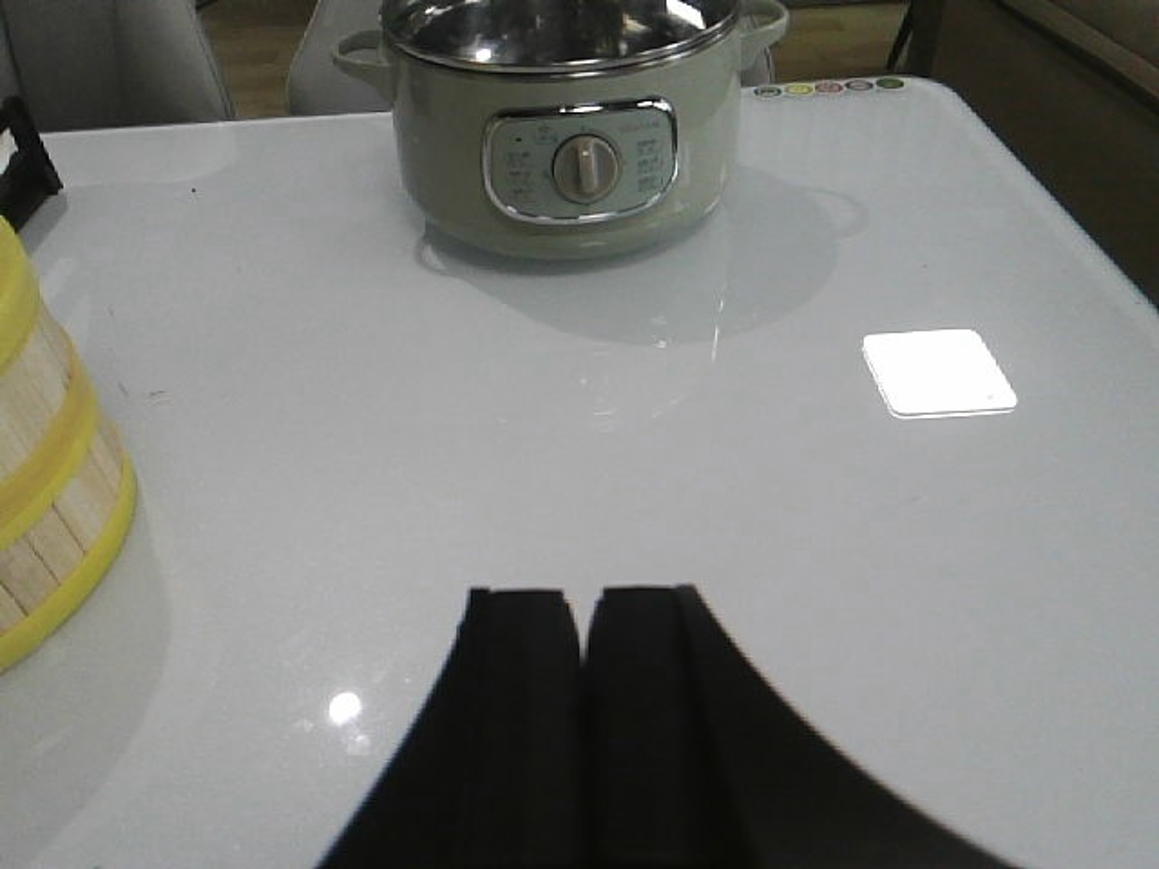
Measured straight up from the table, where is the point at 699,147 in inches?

Roughly 3.2 inches

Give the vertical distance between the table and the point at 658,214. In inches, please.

Roughly 1.8 inches

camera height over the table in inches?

Roughly 13.2 inches

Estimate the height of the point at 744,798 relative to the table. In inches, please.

Roughly 10.3 inches

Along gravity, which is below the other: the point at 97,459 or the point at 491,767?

The point at 97,459

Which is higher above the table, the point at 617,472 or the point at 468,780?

The point at 468,780

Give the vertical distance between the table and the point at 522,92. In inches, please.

Roughly 5.2 inches

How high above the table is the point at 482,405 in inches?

Roughly 0.0 inches

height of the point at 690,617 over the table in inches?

Roughly 9.7 inches

